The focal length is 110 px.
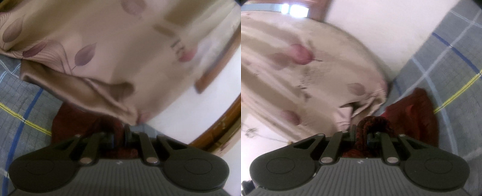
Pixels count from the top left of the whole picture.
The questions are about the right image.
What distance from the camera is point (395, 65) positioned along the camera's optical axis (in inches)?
14.56

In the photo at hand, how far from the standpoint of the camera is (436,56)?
21.8cm

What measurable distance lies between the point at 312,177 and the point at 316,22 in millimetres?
382

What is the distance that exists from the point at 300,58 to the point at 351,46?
0.21 metres

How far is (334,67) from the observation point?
406mm

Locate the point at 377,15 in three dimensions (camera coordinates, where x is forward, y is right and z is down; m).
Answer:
(0.250, 0.044, -0.248)

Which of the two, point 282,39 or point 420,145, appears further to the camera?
point 282,39

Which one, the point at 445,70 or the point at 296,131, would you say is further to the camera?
the point at 296,131

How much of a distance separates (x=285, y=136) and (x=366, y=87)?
1296 millimetres

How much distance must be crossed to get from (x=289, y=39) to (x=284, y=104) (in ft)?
1.29

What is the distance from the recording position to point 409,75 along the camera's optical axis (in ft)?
1.01

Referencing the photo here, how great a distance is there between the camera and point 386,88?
0.38 metres

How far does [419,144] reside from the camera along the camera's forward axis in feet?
0.22

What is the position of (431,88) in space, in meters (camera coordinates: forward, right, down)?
(0.218, 0.155, -0.031)

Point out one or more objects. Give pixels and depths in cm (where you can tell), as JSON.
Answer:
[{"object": "dark red garment", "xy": [414, 114], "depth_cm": 18.4}, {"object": "grey checked bedsheet", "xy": [459, 98]}]

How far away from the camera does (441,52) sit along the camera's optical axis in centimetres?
20.4

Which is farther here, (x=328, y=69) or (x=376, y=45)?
(x=328, y=69)

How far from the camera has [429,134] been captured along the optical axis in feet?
0.53
